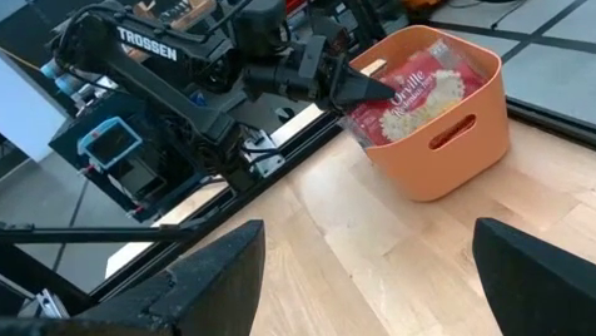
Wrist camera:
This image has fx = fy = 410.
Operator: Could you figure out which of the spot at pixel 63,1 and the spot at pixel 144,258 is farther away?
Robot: spot at pixel 63,1
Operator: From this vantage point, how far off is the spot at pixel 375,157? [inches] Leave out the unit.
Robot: 18.1
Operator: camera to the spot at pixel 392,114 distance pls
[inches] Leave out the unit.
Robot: 20.0
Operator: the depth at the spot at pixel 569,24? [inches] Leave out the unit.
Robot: 78.5
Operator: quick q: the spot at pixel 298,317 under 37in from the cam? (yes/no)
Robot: Yes
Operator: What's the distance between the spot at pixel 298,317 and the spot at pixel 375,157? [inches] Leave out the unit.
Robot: 8.4
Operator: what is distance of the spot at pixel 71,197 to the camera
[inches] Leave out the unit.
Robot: 159.3
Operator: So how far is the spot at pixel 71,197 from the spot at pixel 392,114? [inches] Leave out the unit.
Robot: 166.3
